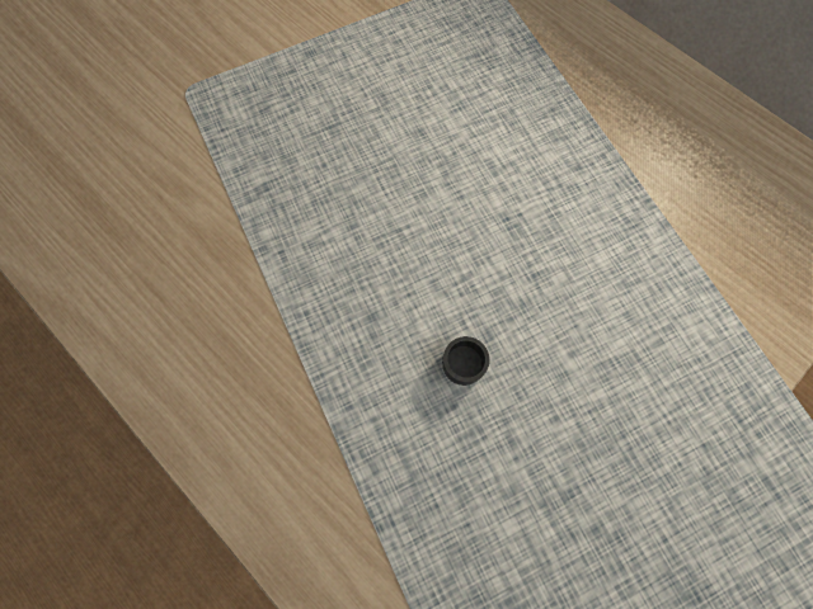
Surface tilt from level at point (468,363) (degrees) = 0
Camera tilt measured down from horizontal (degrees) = 72
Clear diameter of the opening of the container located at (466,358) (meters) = 0.03
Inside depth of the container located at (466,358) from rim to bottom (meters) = 0.02
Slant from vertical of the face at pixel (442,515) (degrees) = 90
